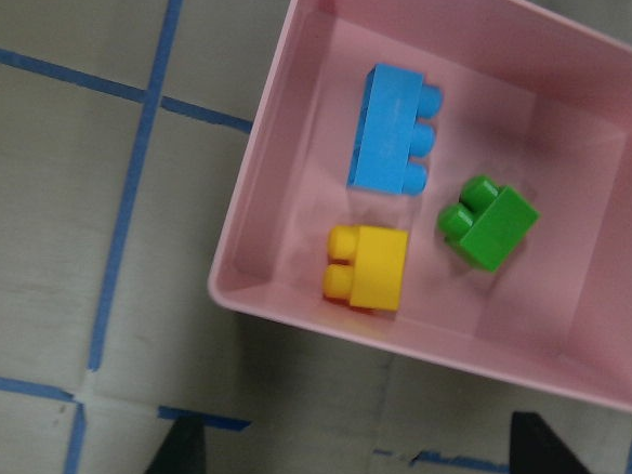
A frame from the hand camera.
Distance of point (31, 35) from camera < 20 cm?
1: Yes 2: No
2
What's the camera depth reading for point (502, 278)?
1: 43 cm 2: 84 cm 3: 22 cm
1
From the camera, how far is point (107, 180)?
1: 41 cm 2: 78 cm
1
depth from camera for point (218, 225)
1: 92 cm 2: 42 cm
2
